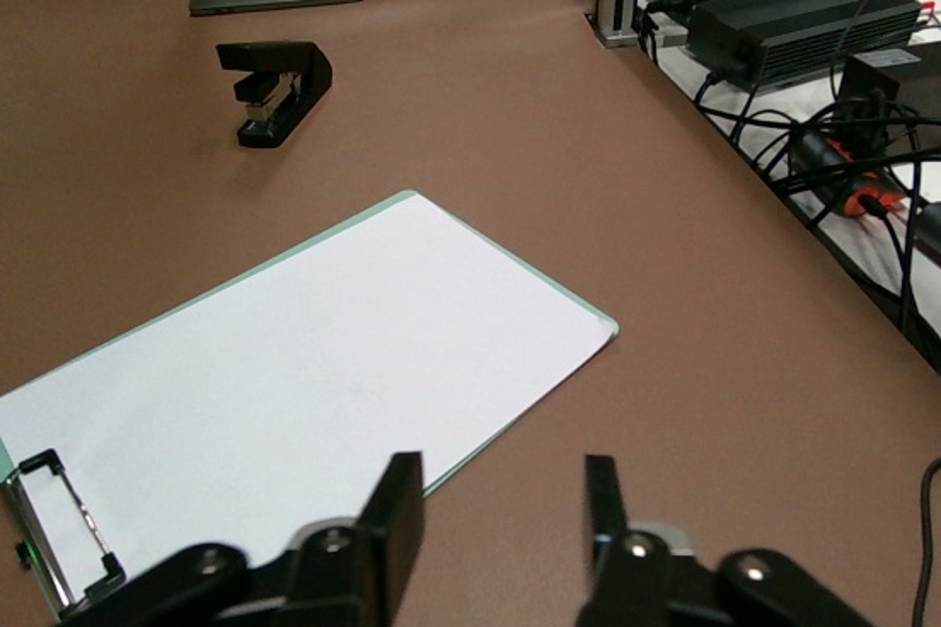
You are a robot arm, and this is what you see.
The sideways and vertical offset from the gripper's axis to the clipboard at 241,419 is 157 mm left and 55 mm down.
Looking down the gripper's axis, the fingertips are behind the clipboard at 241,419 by 194 mm.
